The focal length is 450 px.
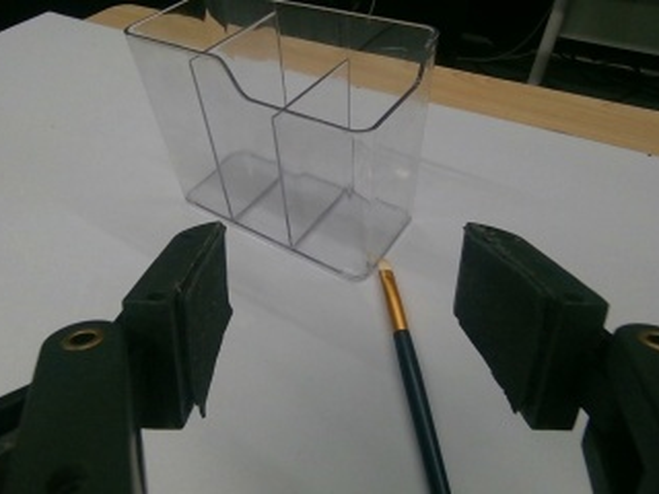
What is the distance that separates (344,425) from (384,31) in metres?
0.165

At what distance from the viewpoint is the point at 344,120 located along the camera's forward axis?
0.233 metres

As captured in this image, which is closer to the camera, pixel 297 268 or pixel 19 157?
pixel 297 268

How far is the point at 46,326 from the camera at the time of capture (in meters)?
0.212

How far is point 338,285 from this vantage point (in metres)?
0.224

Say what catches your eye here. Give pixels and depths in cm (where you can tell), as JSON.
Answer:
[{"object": "paintbrush", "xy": [412, 383], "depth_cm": 18.4}, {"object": "clear organizer", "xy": [285, 134]}]

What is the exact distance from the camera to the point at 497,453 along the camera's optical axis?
0.553ft

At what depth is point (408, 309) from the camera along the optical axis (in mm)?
212

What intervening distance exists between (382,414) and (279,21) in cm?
18.6

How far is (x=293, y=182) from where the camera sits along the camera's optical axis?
0.647 feet

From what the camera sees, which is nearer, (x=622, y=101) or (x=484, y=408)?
(x=484, y=408)

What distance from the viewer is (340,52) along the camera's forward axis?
21.1 cm

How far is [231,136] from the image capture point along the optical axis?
20.0 cm

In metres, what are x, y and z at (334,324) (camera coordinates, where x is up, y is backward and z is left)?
(-0.036, -0.209, -0.002)

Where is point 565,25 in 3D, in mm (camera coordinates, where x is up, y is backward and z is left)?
(682, -1405, -723)

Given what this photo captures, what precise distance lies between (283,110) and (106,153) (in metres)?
0.196

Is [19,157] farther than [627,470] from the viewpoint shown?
Yes

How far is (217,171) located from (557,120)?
10.71 inches
